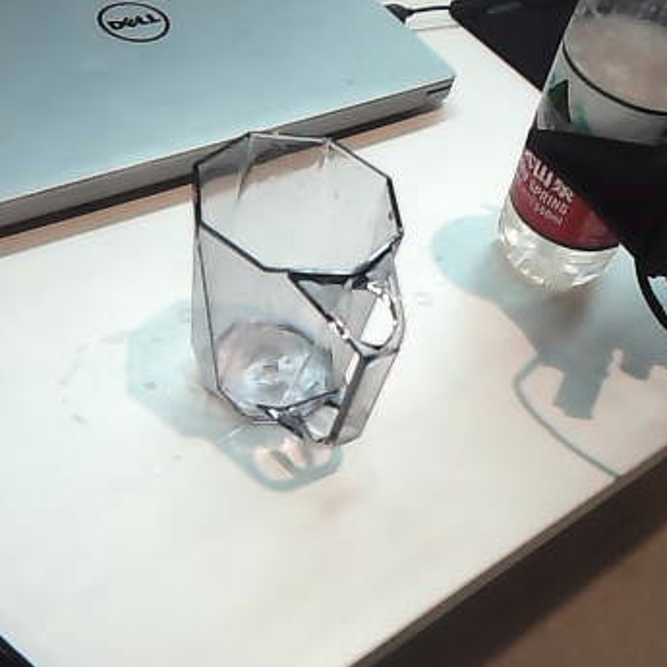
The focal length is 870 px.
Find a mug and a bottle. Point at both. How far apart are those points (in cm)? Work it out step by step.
Mug: pixel (292, 283), depth ≈ 30.3 cm
Bottle: pixel (633, 53), depth ≈ 36.2 cm
Gap in the image plane ≈ 16.9 cm
Depth gap = 36.2 − 30.3 = 5.9 cm
Total distance = √(gap in the image plane² + depth gap²) = √(16.9² + 5.9²) = 17.9 cm
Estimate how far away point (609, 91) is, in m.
0.374
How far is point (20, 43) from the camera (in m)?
0.478
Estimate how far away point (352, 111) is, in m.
0.511
